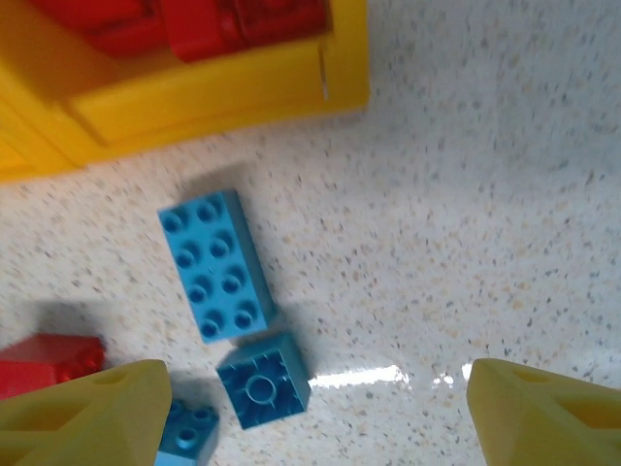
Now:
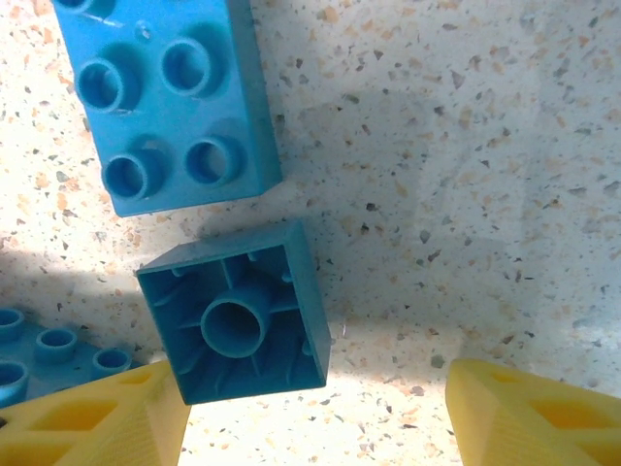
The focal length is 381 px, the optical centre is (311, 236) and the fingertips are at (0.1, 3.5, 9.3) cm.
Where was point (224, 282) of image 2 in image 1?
[255, 368]
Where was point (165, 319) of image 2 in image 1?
[229, 389]
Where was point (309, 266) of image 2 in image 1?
[294, 355]
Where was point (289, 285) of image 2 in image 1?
[283, 366]
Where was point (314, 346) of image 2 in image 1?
[298, 392]
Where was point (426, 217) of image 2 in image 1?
[347, 322]
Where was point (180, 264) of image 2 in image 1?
[234, 362]
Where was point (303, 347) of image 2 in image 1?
[293, 394]
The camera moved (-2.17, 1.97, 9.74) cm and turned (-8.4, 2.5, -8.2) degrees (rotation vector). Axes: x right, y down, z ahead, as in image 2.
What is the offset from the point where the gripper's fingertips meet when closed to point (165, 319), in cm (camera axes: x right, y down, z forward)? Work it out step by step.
Match in image 1: (229, 389)
Lens distortion: small
With the camera's turn undone = (229, 389) rotated by (8.4, -2.5, 8.2) degrees = (199, 315)
Disparity in x = 199 - 165 = 34 px
Pixels from centre = 199 - 311 = -112 px
Depth = (focal length × move right - pixels from centre × move ahead) / disparity = (381 × (-2.17) - (-112) × 9.74) / 34 = (-826.77 - (-1090.88)) / 34 = 264.11 / 34 = 7.8 cm
Right of the camera = (x - centre x) × depth / focal length = (165 - 311) × 7.8 / 381 = -3.0 cm
Down from the camera = (y - centre y) × depth / focal length = (319 - 236) × 7.8 / 381 = 1.7 cm
From the fingertips = (right, down, depth) - fingertips = (-3.0, 1.7, 7.8) - (0.1, 3.5, 9.3) = (-3.1, -1.8, -1.5) cm
Is that point where the fingertips would close? no
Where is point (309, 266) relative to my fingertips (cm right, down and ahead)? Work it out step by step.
Match in image 1: (294, 355)
Lens distortion: small
With the camera's turn undone = (294, 355) rotated by (8.4, -2.5, 8.2) degrees = (266, 292)
Disparity in x = 266 - 309 = -43 px
Pixels from centre = 266 - 311 = -45 px
Depth = (focal length × move right - pixels from centre × move ahead) / disparity = (381 × (-2.17) - (-45) × 9.74) / (-43) = (-826.77 - (-438.3)) / (-43) = -388.47 / (-43) = 9.0 cm
Right of the camera = (x - centre x) × depth / focal length = (309 - 311) × 9.0 / 381 = 0.0 cm
Down from the camera = (y - centre y) × depth / focal length = (266 - 236) × 9.0 / 381 = 0.7 cm
From the fingertips = (right, down, depth) - fingertips = (0.0, 0.7, 9.0) - (0.1, 3.5, 9.3) = (-0.1, -2.8, -0.3) cm
Is that point where the fingertips would close? no
